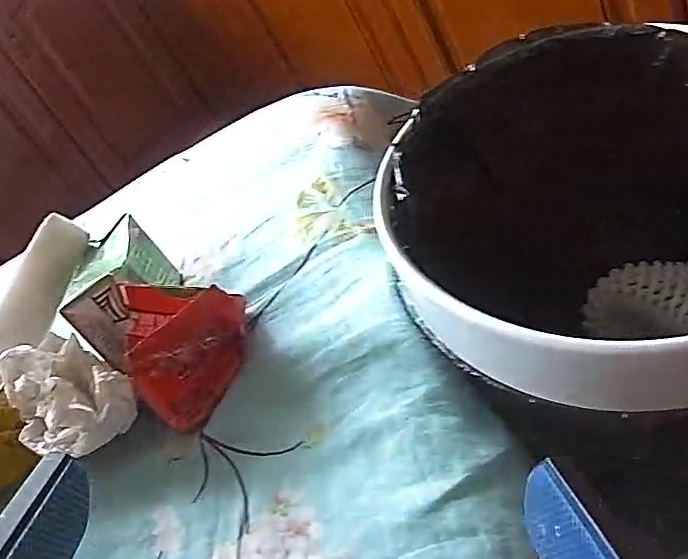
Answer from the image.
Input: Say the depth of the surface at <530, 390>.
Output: 184 mm
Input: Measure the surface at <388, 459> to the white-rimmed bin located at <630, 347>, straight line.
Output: 89 mm
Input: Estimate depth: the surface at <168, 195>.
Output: 427 mm
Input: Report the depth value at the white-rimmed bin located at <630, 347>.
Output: 151 mm
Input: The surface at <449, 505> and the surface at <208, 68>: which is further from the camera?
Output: the surface at <208, 68>
